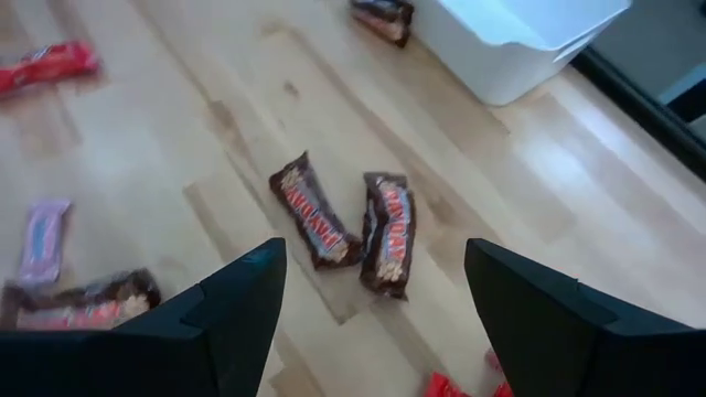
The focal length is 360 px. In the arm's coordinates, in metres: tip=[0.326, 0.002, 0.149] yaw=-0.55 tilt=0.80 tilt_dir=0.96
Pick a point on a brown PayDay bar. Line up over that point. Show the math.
Brown PayDay bar: at (332, 243)
Spot straight below the gripper: (353, 322)
Error right in the picture: about -0.016 m
Error up in the picture: about 0.050 m
Picture right, in the arm's axes = (cos(yaw), sin(yaw)) = (cos(-0.55), sin(-0.55)) = (0.853, -0.523)
Picture up, in the arm's axes = (-sin(yaw), cos(yaw)) = (0.523, 0.853)
Move = error right * picture right + error up * picture up = -0.016 * (0.853, -0.523) + 0.050 * (0.523, 0.853) = (0.013, 0.051) m
Target = tip + move = (0.326, 0.002) + (0.013, 0.051) = (0.339, 0.053) m
Distance to move = sqrt(0.013^2 + 0.051^2) = 0.053 m
Lined up before the move (within 0.02 m)? 0.053 >= 0.02, so no
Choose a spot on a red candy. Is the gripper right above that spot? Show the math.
Red candy: at (67, 60)
Spot straight below the gripper: (353, 322)
Error right in the picture: about -0.246 m
Error up in the picture: about 0.204 m
Picture right, in the arm's axes = (cos(yaw), sin(yaw)) = (cos(-0.55), sin(-0.55)) = (0.853, -0.523)
Picture up, in the arm's axes = (-sin(yaw), cos(yaw)) = (0.523, 0.853)
Move = error right * picture right + error up * picture up = -0.246 * (0.853, -0.523) + 0.204 * (0.523, 0.853) = (-0.103, 0.303) m
Target = tip + move = (0.326, 0.002) + (-0.103, 0.303) = (0.223, 0.305) m
Distance to move = sqrt((-0.103)^2 + 0.303^2) = 0.320 m
Lined up (within 0.02 m)? 0.320 >= 0.02, so no
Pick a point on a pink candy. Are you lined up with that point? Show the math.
Pink candy: at (40, 266)
Spot straight below the gripper: (353, 322)
Error right in the picture: about -0.215 m
Error up in the picture: about 0.031 m
Picture right, in the arm's axes = (cos(yaw), sin(yaw)) = (cos(-0.55), sin(-0.55)) = (0.853, -0.523)
Picture up, in the arm's axes = (-sin(yaw), cos(yaw)) = (0.523, 0.853)
Move = error right * picture right + error up * picture up = -0.215 * (0.853, -0.523) + 0.031 * (0.523, 0.853) = (-0.167, 0.139) m
Target = tip + move = (0.326, 0.002) + (-0.167, 0.139) = (0.159, 0.141) m
Distance to move = sqrt((-0.167)^2 + 0.139^2) = 0.217 m
Lined up (within 0.02 m)? 0.217 >= 0.02, so no
